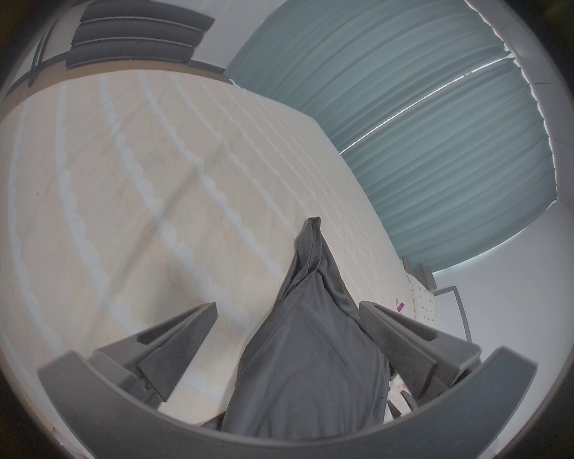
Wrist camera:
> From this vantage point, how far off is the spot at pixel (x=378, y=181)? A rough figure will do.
Its depth is about 49 inches.
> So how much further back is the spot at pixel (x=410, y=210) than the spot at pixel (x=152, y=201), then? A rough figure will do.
Around 44 inches, I think.
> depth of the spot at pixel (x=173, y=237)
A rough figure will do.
5 inches.
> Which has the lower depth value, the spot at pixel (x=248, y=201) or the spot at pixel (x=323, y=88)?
It's the spot at pixel (x=248, y=201).
